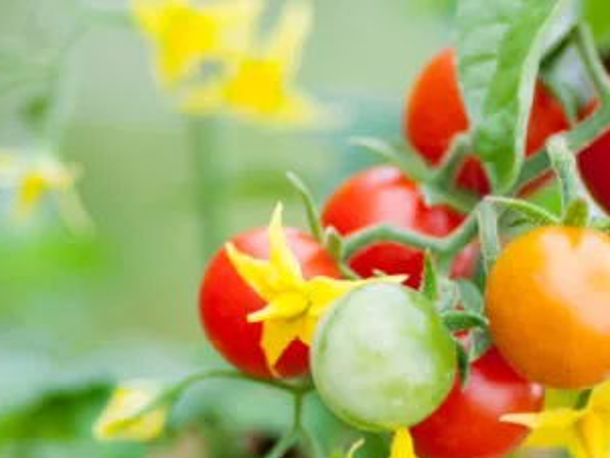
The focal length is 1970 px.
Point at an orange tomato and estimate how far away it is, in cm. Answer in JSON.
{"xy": [568, 307], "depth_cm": 30.3}
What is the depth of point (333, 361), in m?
0.30
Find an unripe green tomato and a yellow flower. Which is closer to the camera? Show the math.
Unripe green tomato: pixel (382, 357), depth ~ 29.6 cm
Yellow flower: pixel (604, 428), depth ~ 33.5 cm
Depths: 29.6 < 33.5
Closer: unripe green tomato
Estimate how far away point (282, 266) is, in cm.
31.6
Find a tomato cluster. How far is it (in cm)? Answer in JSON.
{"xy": [536, 280], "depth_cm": 30.2}
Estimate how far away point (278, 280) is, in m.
0.32
